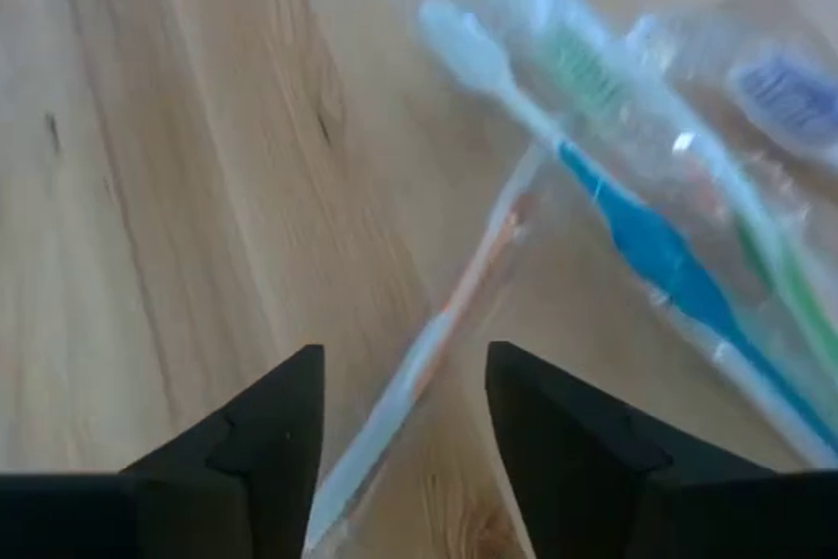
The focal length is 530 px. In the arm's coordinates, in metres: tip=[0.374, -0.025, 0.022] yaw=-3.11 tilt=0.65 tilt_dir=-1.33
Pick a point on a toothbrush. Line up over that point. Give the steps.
Toothbrush: pixel (423, 358)
Going straight down, the gripper lands at: (421, 377)
Offset right in the image: about 0.001 m
Offset up in the image: about 0.004 m
Image right, in the arm's axes = (cos(yaw), sin(yaw)) = (cos(-3.11), sin(-3.11)) = (-1.000, -0.032)
Image up, in the arm's axes = (-sin(yaw), cos(yaw)) = (0.032, -1.000)
Move = offset right * image right + offset up * image up = 0.001 * (-1.000, -0.032) + 0.004 * (0.032, -1.000) = (-0.001, -0.004) m
Target = tip + move = (0.374, -0.025) + (-0.001, -0.004) = (0.373, -0.029) m
Length of the move = sqrt((-0.001)^2 + (-0.004)^2) = 0.004 m
Lined up before moving (within 0.02 m)? 0.004 < 0.02, so yes
